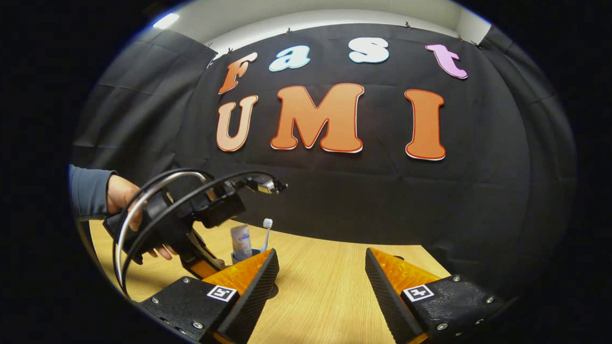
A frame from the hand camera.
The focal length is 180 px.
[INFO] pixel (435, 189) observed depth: 44 centimetres.
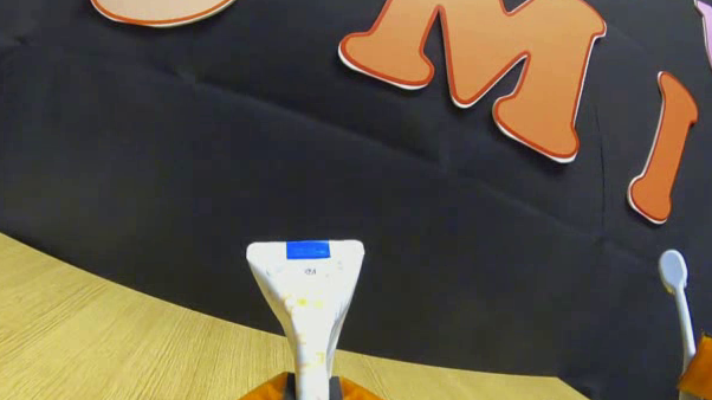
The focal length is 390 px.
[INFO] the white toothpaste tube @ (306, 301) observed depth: 13 centimetres.
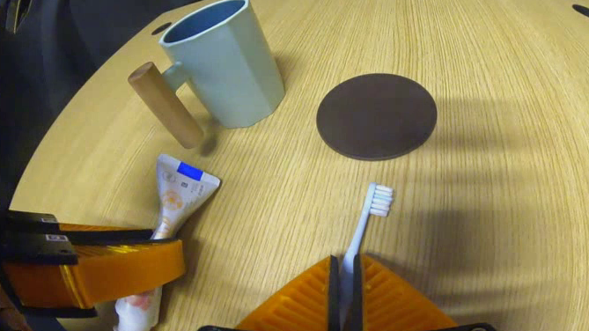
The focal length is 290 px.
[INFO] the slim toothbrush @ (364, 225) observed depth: 15 centimetres.
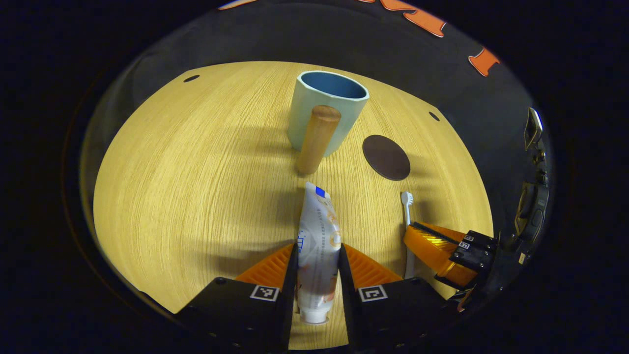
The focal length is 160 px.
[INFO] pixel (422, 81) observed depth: 39 centimetres.
